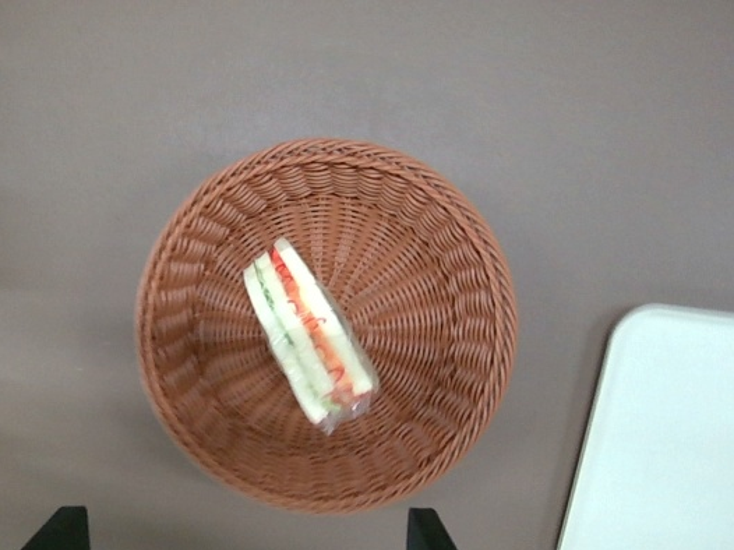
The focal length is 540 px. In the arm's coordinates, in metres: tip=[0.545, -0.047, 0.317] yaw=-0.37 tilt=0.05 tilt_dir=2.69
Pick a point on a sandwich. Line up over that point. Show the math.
Sandwich: pixel (307, 335)
Spot straight below the gripper: (287, 370)
Gap right in the image: about 0.014 m
Gap up in the image: about 0.023 m
Image right, in the arm's axes = (cos(yaw), sin(yaw)) = (cos(-0.37), sin(-0.37)) = (0.932, -0.362)
Image up, in the arm's axes = (-sin(yaw), cos(yaw)) = (0.362, 0.932)
Move = gap right * image right + gap up * image up = 0.014 * (0.932, -0.362) + 0.023 * (0.362, 0.932) = (0.021, 0.016) m
New position = tip + move = (0.545, -0.047) + (0.021, 0.016) = (0.566, -0.031) m
Length of the move = sqrt(0.021^2 + 0.016^2) = 0.026 m
Lined up to begin with (within 0.02 m)? 0.026 >= 0.02, so no
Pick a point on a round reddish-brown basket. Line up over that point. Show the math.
Round reddish-brown basket: pixel (443, 251)
Spot straight below the gripper: (287, 370)
Gap right in the image: about 0.122 m
Gap up in the image: about 0.077 m
Image right, in the arm's axes = (cos(yaw), sin(yaw)) = (cos(-0.37), sin(-0.37)) = (0.932, -0.362)
Image up, in the arm's axes = (-sin(yaw), cos(yaw)) = (0.362, 0.932)
Move = gap right * image right + gap up * image up = 0.122 * (0.932, -0.362) + 0.077 * (0.362, 0.932) = (0.142, 0.028) m
New position = tip + move = (0.545, -0.047) + (0.142, 0.028) = (0.687, -0.019) m
Length of the move = sqrt(0.142^2 + 0.028^2) = 0.145 m
Lined up to begin with (within 0.02 m)? 0.145 >= 0.02, so no
